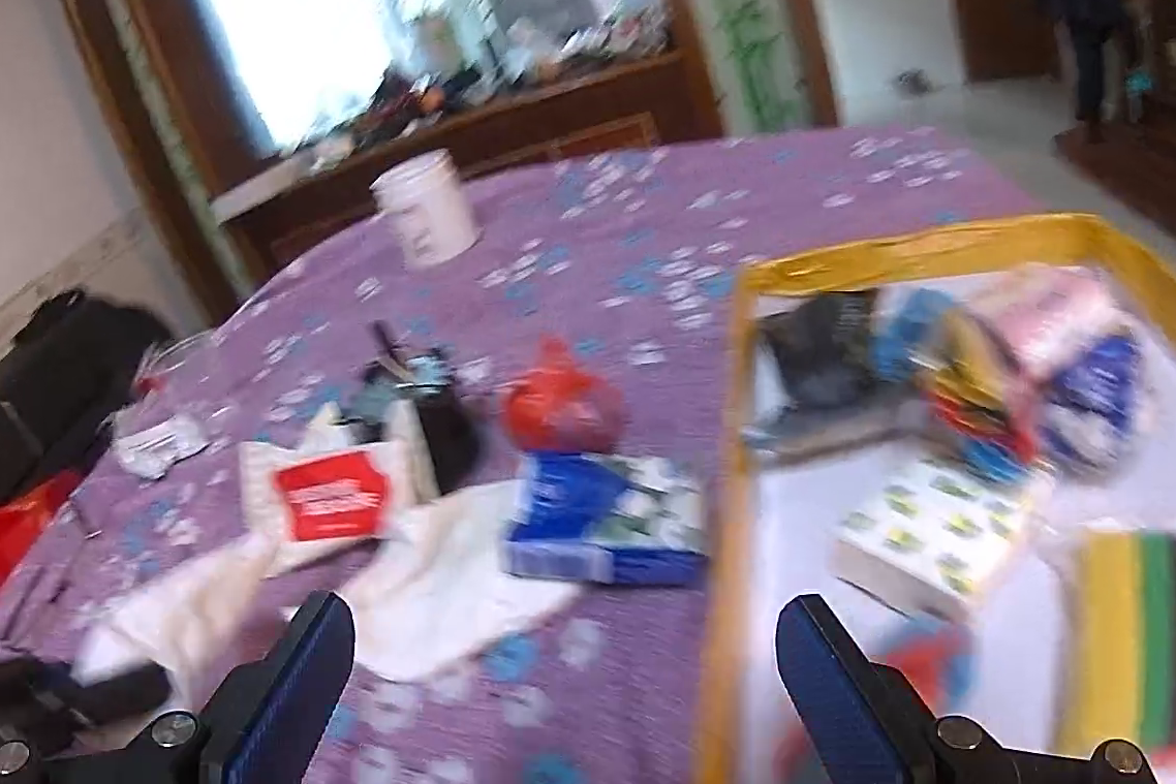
Prompt: Is the blue tissue pack at (x=598, y=516) less wide than 5 centimetres? Return JSON.
Response: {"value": false}

Prompt: Along the camera's axes, how far is it from the white cloth at (x=437, y=596) to the blue tissue pack at (x=598, y=516) in each of left/right, up/down and forward/back? (in centimetres) Use signs: + is right and down and forward. Return JSON.
Response: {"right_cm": 6.5, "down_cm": -3.8, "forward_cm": -2.4}

